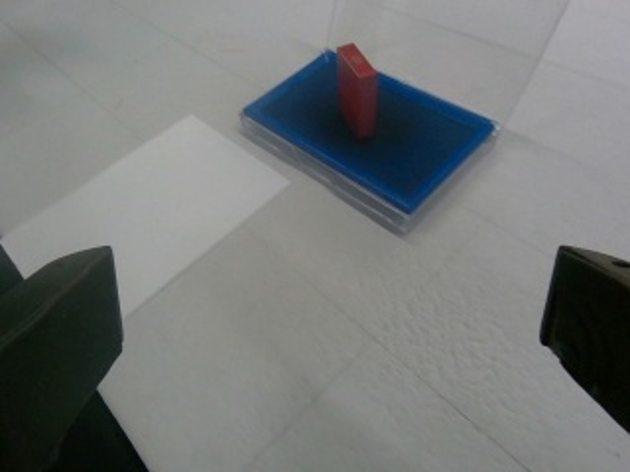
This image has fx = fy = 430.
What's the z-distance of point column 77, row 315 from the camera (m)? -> approx. 0.072 m
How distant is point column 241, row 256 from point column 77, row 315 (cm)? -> approx. 15.9 cm
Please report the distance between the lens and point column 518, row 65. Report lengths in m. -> approx. 0.306 m
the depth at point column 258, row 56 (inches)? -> approx. 13.5 in
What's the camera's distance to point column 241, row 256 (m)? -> approx. 0.231 m
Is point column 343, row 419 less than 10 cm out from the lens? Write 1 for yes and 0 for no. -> 0
